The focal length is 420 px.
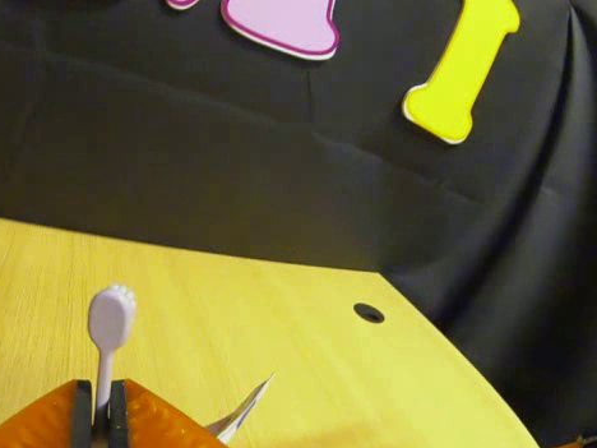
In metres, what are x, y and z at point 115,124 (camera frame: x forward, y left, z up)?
(0.385, 0.186, 0.121)

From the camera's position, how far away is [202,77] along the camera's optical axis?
39.8cm

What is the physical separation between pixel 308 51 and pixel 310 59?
1.1 centimetres

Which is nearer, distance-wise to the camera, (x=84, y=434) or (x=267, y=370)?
(x=84, y=434)

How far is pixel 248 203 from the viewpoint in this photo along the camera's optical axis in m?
0.53

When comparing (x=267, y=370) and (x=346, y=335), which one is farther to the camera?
(x=346, y=335)

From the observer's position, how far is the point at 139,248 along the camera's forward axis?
0.49 metres

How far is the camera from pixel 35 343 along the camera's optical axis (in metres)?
0.27

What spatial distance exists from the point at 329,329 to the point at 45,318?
13.48 inches

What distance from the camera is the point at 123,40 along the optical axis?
33.7 cm

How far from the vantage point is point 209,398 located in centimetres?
31.9

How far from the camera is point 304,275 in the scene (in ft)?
2.07

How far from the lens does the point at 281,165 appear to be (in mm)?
508

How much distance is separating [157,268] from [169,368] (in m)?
0.17

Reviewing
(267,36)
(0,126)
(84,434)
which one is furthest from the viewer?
(267,36)

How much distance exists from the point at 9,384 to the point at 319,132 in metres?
0.45

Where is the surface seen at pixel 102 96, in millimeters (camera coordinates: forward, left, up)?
(361, 190, 150)

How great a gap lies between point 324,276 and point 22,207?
460 mm

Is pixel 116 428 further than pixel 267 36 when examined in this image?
No

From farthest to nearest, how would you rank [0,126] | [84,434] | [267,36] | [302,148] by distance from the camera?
[302,148] → [267,36] → [0,126] → [84,434]

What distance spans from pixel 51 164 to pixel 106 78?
0.415 ft

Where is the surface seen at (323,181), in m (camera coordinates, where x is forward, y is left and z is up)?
(0.551, -0.035, 0.062)

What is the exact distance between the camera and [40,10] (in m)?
0.28
